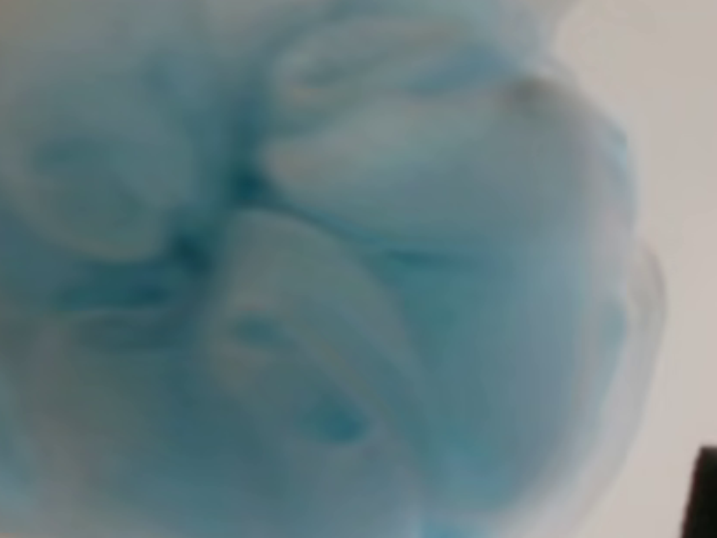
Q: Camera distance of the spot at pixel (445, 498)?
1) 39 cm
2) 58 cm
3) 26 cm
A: 3) 26 cm
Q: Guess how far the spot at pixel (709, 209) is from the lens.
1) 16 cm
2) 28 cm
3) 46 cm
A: 2) 28 cm
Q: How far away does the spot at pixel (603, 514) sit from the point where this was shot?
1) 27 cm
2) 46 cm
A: 1) 27 cm
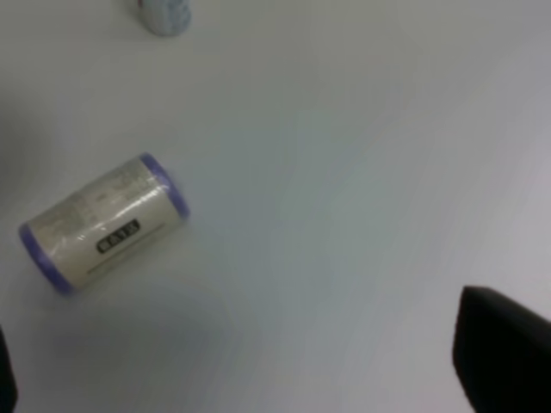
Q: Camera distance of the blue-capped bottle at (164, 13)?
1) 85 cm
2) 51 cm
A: 2) 51 cm
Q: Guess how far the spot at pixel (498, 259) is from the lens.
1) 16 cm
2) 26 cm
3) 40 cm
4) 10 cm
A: 3) 40 cm
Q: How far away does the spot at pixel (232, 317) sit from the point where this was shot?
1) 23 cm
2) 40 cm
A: 2) 40 cm
